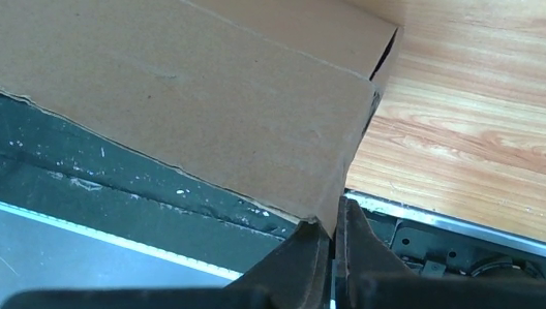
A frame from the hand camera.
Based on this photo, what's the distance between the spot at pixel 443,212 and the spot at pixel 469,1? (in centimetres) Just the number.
16.6
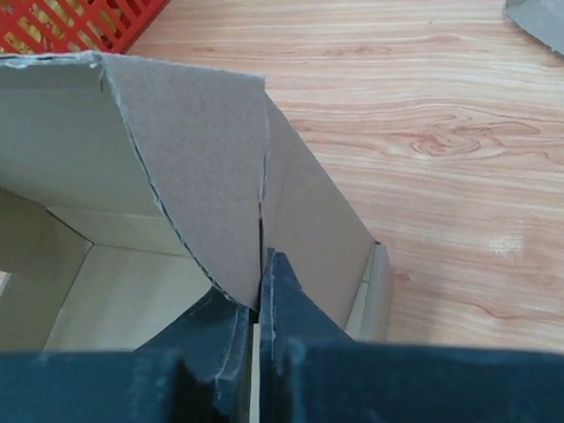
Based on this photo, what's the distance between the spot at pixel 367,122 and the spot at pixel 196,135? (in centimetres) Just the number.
28.6
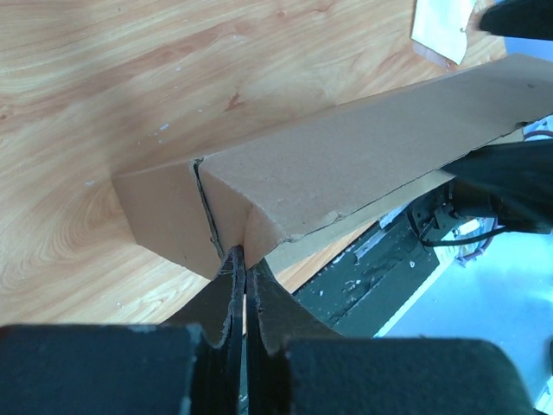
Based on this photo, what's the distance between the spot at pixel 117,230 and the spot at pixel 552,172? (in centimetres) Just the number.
28.4
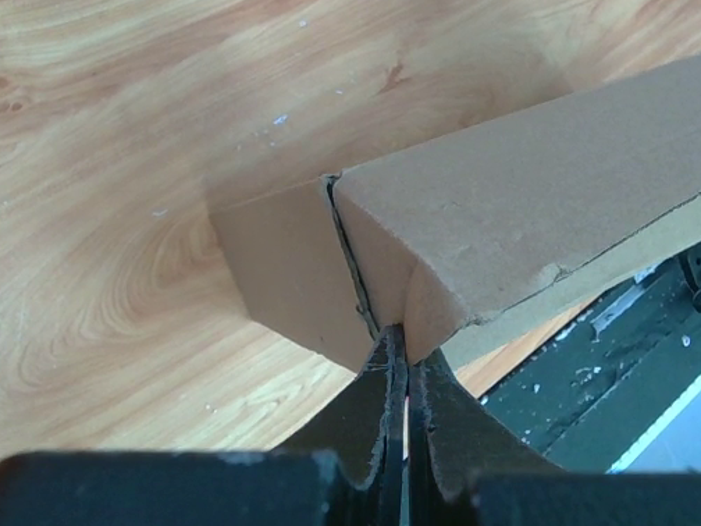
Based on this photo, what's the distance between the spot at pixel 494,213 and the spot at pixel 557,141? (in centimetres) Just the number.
4.3
